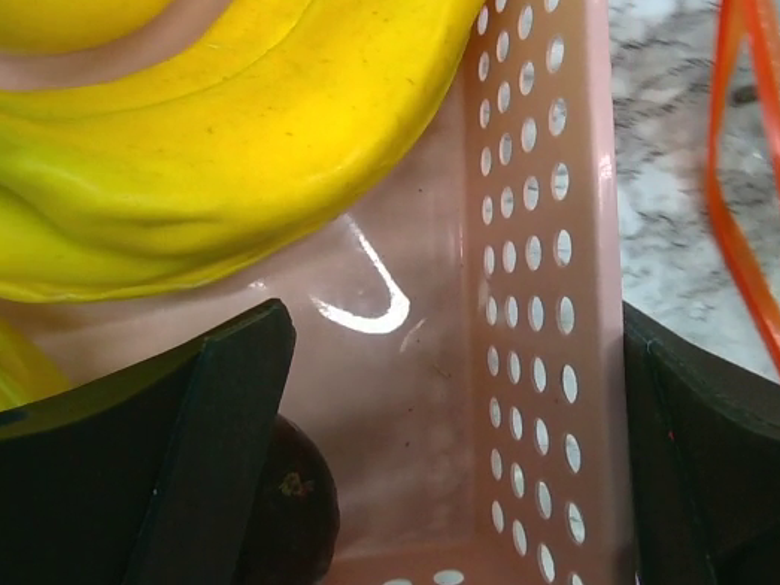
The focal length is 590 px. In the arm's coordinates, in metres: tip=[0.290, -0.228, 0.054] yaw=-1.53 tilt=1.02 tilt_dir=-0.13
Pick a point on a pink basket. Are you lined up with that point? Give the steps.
Pink basket: pixel (454, 387)
Spot straight below the gripper: (410, 310)
Error right in the image: about 0.015 m
Error up in the image: about -0.025 m
Image right, in the arm's axes = (cos(yaw), sin(yaw)) = (cos(-1.53), sin(-1.53)) = (0.041, -0.999)
Image up, in the arm's axes = (-sin(yaw), cos(yaw)) = (0.999, 0.041)
Move = error right * image right + error up * image up = 0.015 * (0.041, -0.999) + (-0.025) * (0.999, 0.041) = (-0.024, -0.016) m
Goal = tip + move = (0.290, -0.228) + (-0.024, -0.016) = (0.266, -0.244) m
Length of the move = sqrt((-0.024)^2 + (-0.016)^2) = 0.029 m
Lined up (within 0.02 m)? 0.029 >= 0.02, so no
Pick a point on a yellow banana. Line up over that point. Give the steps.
Yellow banana: pixel (285, 154)
Spot straight below the gripper: (410, 310)
Error right in the image: about -0.039 m
Error up in the image: about 0.035 m
Image right, in the arm's axes = (cos(yaw), sin(yaw)) = (cos(-1.53), sin(-1.53)) = (0.041, -0.999)
Image up, in the arm's axes = (-sin(yaw), cos(yaw)) = (0.999, 0.041)
Move = error right * image right + error up * image up = -0.039 * (0.041, -0.999) + 0.035 * (0.999, 0.041) = (0.033, 0.040) m
Goal = tip + move = (0.290, -0.228) + (0.033, 0.040) = (0.323, -0.188) m
Length of the move = sqrt(0.033^2 + 0.040^2) = 0.052 m
Lined up already (within 0.02 m)? 0.052 >= 0.02, so no
